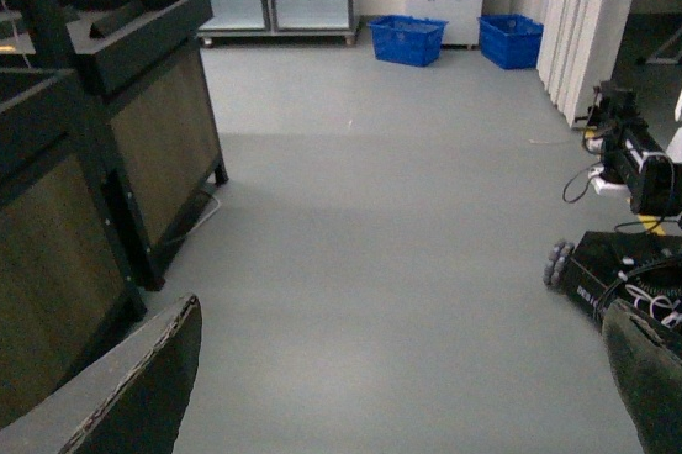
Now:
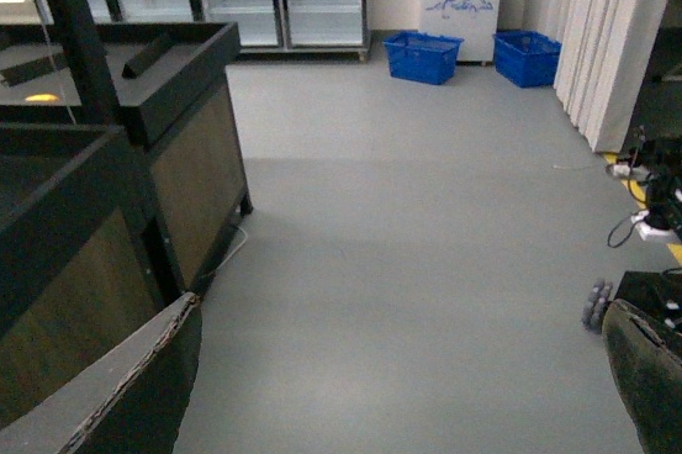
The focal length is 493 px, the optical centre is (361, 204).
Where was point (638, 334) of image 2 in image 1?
on the gripper
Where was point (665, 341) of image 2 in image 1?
on the gripper
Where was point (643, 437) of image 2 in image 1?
on the gripper
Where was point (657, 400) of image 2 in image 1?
on the gripper
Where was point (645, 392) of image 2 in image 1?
on the gripper
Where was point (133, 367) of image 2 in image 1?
on the gripper
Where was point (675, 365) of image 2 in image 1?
on the gripper
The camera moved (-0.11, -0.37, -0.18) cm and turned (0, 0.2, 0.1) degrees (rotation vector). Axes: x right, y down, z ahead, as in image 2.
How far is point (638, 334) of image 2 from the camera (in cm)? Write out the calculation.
In image 1: it moves with the camera, so can't triangulate
Depth ≈ 8.8 cm
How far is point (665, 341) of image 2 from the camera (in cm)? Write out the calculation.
In image 1: it moves with the camera, so can't triangulate
Depth ≈ 8.3 cm
